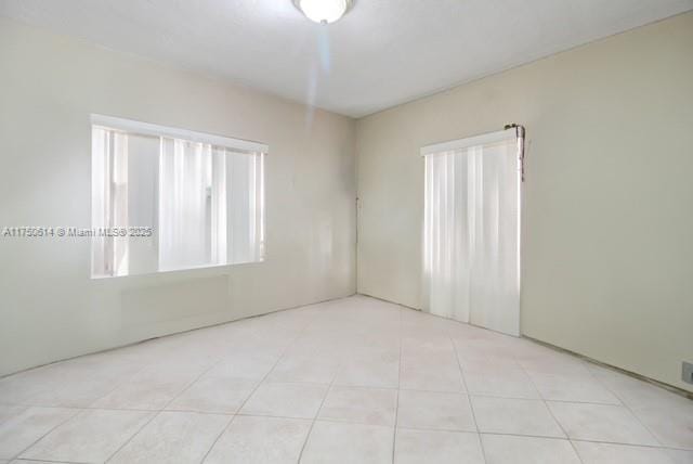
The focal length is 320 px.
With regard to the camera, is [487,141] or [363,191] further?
[363,191]

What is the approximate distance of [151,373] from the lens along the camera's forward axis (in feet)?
7.55

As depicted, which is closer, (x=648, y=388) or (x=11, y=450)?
(x=11, y=450)

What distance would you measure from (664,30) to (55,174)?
451 centimetres

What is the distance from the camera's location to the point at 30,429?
1.68 metres

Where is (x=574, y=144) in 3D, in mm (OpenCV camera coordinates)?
(1869, -715, 2602)

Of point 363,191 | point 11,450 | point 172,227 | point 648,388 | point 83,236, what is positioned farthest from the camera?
point 363,191

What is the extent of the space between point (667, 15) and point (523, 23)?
903 mm

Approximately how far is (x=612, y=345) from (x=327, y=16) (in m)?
3.14

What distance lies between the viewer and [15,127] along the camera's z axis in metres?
2.27

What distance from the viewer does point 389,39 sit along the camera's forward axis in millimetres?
2473

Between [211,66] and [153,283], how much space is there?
2080mm

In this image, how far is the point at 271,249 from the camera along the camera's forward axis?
3.74 metres

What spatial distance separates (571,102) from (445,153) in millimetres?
1208

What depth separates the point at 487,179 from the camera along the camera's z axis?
3.17 m

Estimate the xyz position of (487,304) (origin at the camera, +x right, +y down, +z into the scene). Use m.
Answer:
(1.45, 0.74, 3.25)

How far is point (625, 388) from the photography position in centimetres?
212

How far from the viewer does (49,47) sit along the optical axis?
2.39 metres

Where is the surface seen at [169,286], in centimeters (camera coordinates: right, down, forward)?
(-169, 52, 303)

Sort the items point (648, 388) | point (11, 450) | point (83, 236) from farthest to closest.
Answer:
point (83, 236), point (648, 388), point (11, 450)

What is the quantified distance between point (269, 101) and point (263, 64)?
75 cm

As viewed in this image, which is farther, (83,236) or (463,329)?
(463,329)

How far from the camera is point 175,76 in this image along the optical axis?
2996 mm
